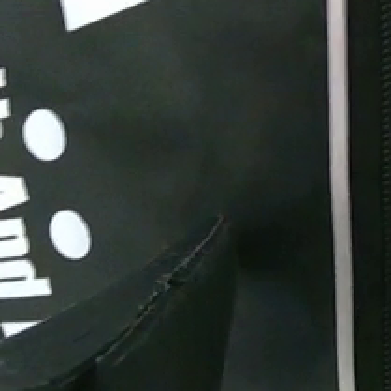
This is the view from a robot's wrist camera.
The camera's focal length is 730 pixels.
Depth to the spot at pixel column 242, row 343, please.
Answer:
159 mm
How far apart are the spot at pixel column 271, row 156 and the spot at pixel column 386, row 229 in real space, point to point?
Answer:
26 mm
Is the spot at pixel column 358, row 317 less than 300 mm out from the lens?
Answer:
yes
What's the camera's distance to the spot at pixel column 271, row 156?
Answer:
142 mm
